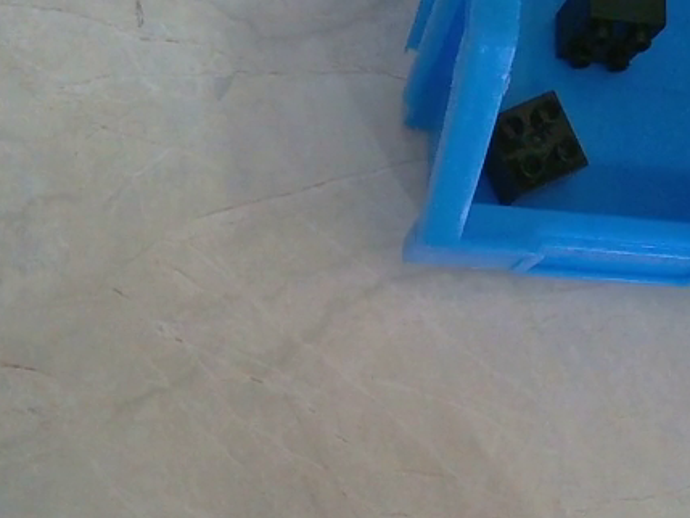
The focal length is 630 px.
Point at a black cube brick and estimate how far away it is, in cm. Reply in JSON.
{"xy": [611, 15], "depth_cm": 23.4}
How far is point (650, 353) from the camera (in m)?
0.265
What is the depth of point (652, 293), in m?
0.267
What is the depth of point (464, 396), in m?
0.251
